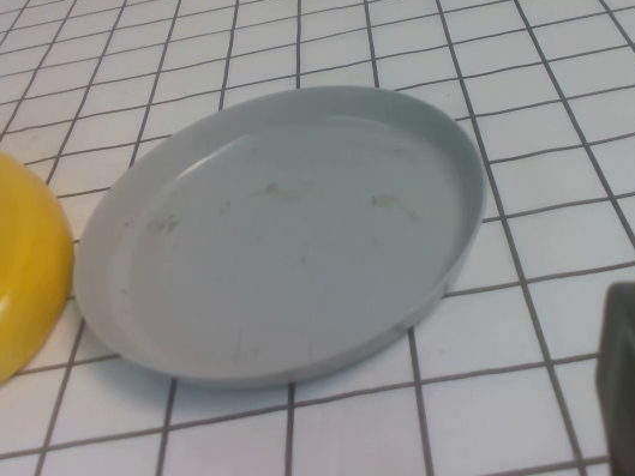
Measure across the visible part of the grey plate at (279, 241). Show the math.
Physical size ≈ 18.5 cm
Edge pixels: (86, 317), (479, 160)
Apparent size = sqrt((479 - 86)^2 + (317 - 160)^2) = 423 px
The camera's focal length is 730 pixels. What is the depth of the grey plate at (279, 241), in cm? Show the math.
Distance = focal length * physical size / apparent size = 730 * 18.5 / 423 = 31.9 cm
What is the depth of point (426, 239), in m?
0.323
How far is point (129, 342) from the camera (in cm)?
30.7
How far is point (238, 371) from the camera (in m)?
0.289
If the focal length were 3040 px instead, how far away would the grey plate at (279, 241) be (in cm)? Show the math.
Distance = focal length * physical size / apparent size = 3040 * 18.5 / 423 = 133.0 cm
